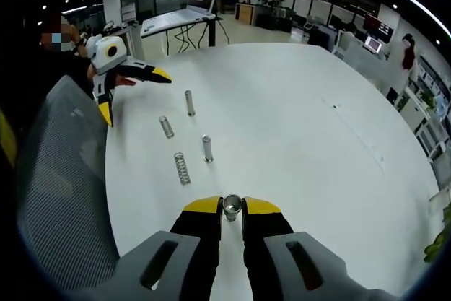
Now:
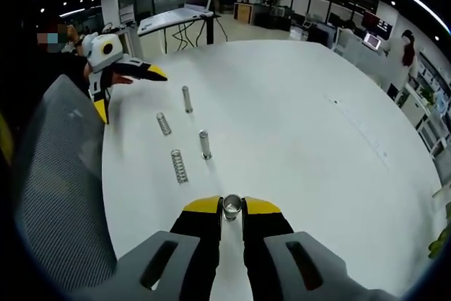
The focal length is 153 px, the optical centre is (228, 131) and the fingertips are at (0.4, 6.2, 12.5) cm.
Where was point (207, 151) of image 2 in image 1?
[209, 154]
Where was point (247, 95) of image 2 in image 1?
[249, 99]
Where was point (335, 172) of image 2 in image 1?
[332, 175]
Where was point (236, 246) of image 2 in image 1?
[236, 246]
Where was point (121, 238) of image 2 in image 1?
[124, 239]
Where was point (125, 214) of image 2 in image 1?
[128, 214]
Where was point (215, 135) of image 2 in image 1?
[217, 138]
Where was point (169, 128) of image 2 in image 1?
[172, 131]
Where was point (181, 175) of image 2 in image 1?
[184, 177]
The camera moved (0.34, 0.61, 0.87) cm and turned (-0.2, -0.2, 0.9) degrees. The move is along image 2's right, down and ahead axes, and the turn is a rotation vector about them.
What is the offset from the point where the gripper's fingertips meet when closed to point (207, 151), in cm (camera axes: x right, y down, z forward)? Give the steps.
Match in image 1: (209, 154)
Lens distortion: small
With the camera's turn undone = (209, 154) rotated by (0.2, 0.2, -0.9) degrees = (210, 154)
Shift in x = 210 - 207 = 3 px, too small to triangulate
Depth ≈ 22.5 cm
Right of the camera = (x - centre x) × depth / focal length = (207 - 228) × 22.5 / 153 = -3.1 cm
Down from the camera = (y - centre y) × depth / focal length = (151 - 131) × 22.5 / 153 = 2.9 cm
From the fingertips = (right, down, depth) - fingertips = (-3.1, 2.9, 22.5) - (0.4, 6.2, 12.5) = (-3.5, -3.3, 10.0) cm
Between the fingers? no
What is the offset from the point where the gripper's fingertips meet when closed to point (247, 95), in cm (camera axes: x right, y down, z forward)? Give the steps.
Match in image 1: (249, 99)
Lens distortion: small
With the camera's turn undone = (249, 99) rotated by (0.2, 0.2, -0.9) degrees = (249, 98)
Shift in y = 98 - 95 = 3 px, too small to triangulate
Depth ≈ 34.6 cm
Right of the camera ≈ 4.4 cm
Down from the camera ≈ -8.4 cm
From the fingertips = (right, down, depth) - fingertips = (4.4, -8.4, 34.6) - (0.4, 6.2, 12.5) = (4.0, -14.6, 22.1) cm
Between the fingers? no
